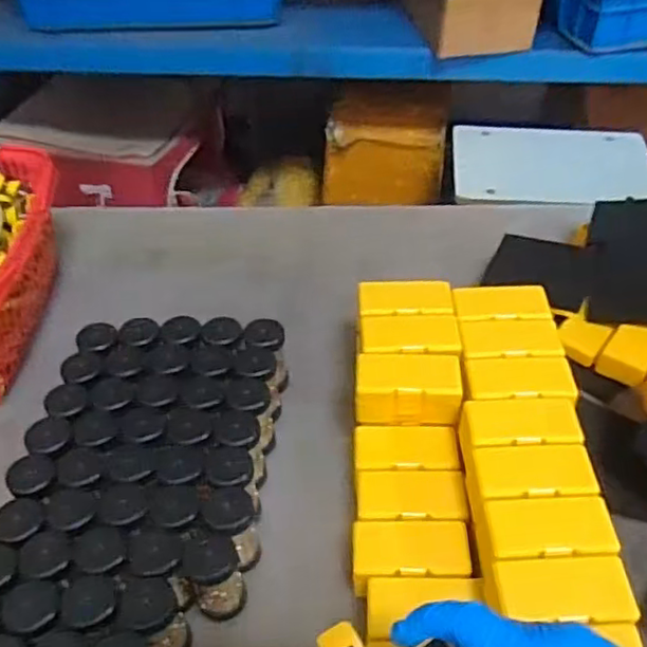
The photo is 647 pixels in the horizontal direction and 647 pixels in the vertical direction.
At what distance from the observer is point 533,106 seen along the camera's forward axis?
5.970 feet

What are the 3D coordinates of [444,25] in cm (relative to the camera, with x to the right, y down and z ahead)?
(20.4, -49.2, 119.5)

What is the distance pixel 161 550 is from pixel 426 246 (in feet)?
1.490

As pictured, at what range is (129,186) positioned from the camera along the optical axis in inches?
58.83

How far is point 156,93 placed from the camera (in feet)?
5.581

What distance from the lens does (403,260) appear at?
73.6 centimetres

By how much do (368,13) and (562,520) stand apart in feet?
3.938

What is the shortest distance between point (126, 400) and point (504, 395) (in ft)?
0.964

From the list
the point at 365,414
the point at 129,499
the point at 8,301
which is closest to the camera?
the point at 129,499

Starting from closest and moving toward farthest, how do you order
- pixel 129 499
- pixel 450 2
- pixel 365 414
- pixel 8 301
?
pixel 129 499 < pixel 365 414 < pixel 8 301 < pixel 450 2

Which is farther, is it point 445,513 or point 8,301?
point 8,301

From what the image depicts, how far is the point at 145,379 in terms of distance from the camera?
54.8 cm

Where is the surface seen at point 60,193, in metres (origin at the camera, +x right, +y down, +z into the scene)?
(-0.533, -0.256, 1.422)

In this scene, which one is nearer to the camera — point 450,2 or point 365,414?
point 365,414

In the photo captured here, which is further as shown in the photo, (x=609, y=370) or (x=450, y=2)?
(x=450, y=2)

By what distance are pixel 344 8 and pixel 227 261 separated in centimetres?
87.7

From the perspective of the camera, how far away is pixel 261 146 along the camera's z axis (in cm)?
186.1

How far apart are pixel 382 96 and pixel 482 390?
1092mm

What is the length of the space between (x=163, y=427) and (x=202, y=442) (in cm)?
3.5

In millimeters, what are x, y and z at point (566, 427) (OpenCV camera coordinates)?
(174, 75, 472)

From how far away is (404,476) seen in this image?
493 mm

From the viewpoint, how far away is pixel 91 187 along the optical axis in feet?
4.791

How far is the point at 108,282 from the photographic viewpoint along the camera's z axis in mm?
700
